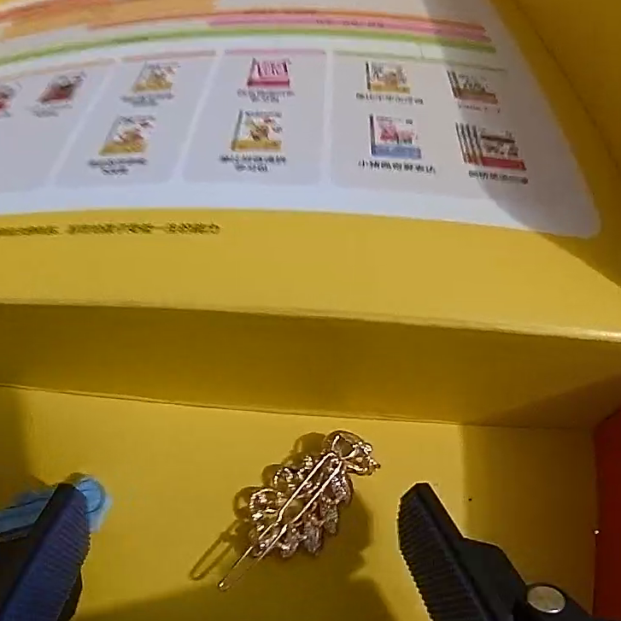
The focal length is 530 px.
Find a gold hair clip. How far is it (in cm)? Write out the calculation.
Pixel: (295, 512)
Edges: (234, 583), (357, 436)
Size in the image = √((357 - 234)² + (583 - 436)²) = 192 px
Real size ≈ 5.0 cm
Distance from the camera = focal length · real size / size in the image = 530 · 5.0 / 192 = 13.8 cm
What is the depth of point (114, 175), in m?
0.128
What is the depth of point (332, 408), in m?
0.140
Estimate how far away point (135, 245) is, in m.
0.115
